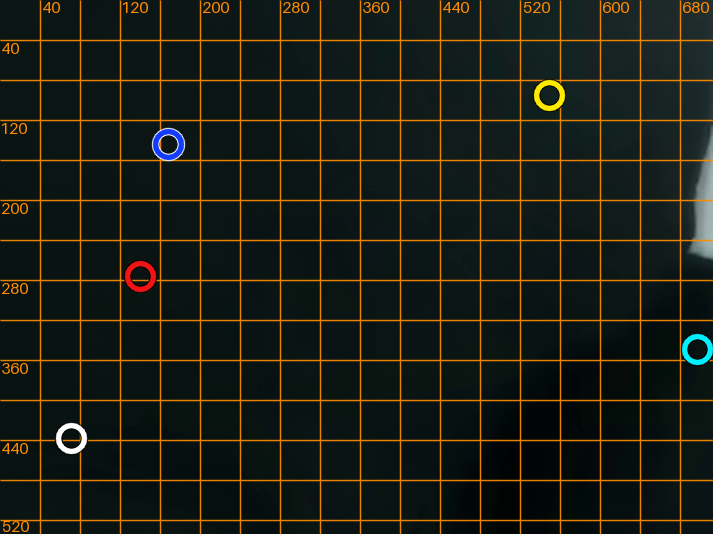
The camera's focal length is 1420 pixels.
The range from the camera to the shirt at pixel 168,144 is 9.7 inches.
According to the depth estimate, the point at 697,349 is 8.3 inches from the camera.
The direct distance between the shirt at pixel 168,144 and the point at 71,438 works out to 2.1 inches.
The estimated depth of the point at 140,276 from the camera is 9.4 inches.
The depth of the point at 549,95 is 9.2 inches.
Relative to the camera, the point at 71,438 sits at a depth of 9.1 inches.
